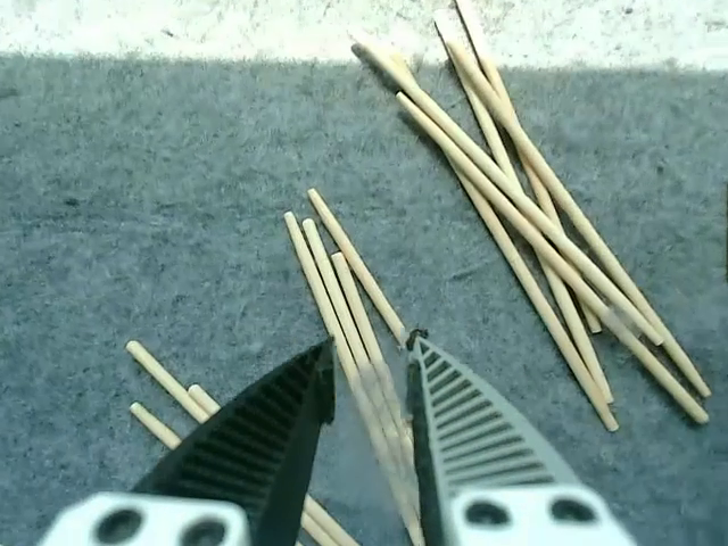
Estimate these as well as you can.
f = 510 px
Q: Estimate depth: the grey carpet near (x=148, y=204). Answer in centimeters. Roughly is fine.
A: 24cm.
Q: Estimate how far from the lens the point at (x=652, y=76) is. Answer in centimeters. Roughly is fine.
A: 24cm.
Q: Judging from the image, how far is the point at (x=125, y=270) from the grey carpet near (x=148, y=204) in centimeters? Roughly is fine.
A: 3cm.
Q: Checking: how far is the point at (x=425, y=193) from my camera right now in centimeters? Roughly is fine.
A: 24cm.
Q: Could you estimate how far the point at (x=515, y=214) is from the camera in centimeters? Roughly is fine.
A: 23cm.
